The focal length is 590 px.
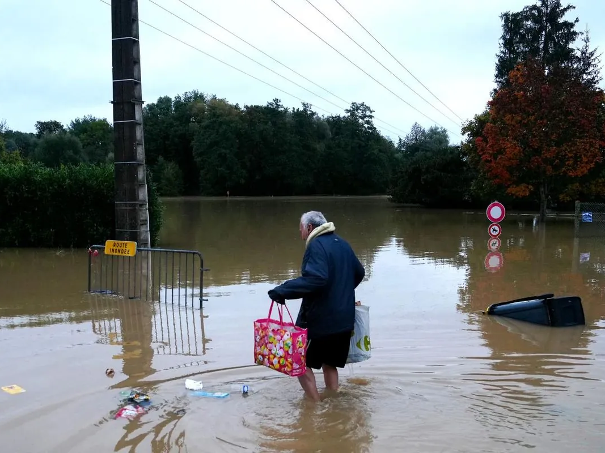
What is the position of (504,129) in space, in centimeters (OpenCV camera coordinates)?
(918, -442, 2671)

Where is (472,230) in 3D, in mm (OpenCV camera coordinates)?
(7031, 176, 24365)

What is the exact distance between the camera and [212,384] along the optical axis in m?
5.77

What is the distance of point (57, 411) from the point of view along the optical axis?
16.5 feet

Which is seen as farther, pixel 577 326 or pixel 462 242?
pixel 462 242

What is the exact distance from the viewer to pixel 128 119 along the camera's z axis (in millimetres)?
11904

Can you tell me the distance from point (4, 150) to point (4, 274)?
4808 cm

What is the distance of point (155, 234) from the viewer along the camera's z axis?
55.0 ft

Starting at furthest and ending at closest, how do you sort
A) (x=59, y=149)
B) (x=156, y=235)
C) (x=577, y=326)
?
(x=59, y=149) > (x=156, y=235) > (x=577, y=326)

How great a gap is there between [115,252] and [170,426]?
5.80 meters

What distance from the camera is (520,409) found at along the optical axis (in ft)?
16.7

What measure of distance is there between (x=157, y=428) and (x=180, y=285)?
7336 mm

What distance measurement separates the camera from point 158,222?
17191mm

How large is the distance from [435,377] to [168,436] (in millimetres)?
2786

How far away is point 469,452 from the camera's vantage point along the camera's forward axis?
169 inches

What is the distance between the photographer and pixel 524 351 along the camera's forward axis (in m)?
7.00

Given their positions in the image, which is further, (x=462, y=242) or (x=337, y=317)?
(x=462, y=242)

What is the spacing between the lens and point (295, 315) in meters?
8.91

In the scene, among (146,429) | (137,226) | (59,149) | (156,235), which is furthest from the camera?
(59,149)

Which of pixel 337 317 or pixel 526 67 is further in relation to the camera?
pixel 526 67

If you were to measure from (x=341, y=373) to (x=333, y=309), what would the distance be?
146 centimetres

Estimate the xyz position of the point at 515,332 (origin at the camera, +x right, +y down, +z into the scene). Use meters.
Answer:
(2.87, 1.42, 7.91)

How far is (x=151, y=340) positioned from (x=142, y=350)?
17.9 inches
